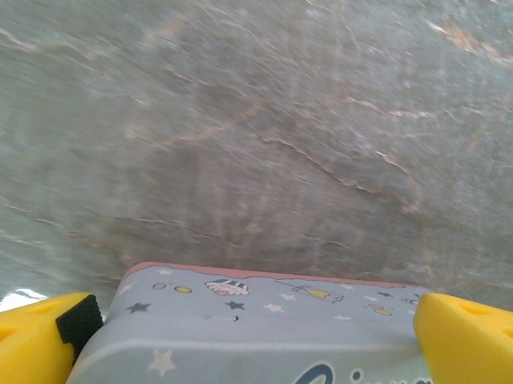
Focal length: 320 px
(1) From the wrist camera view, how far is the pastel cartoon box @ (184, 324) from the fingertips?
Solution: 2.4 cm.
